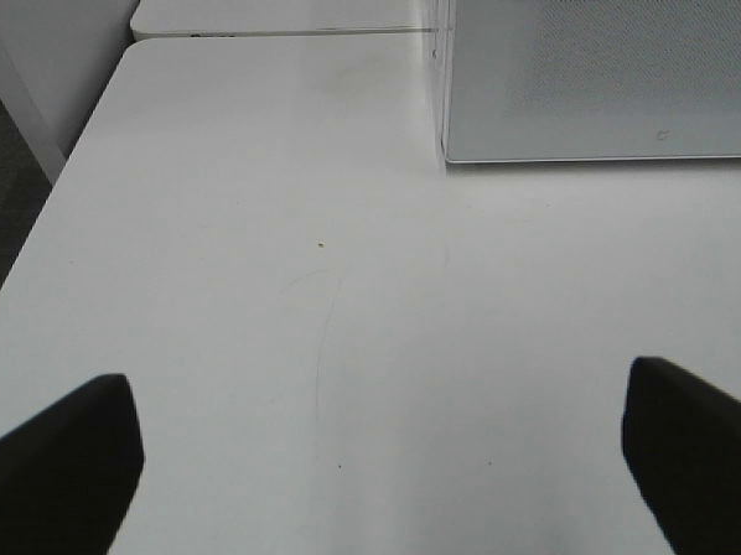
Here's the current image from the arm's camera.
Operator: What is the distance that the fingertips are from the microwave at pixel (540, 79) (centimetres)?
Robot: 40.7 centimetres
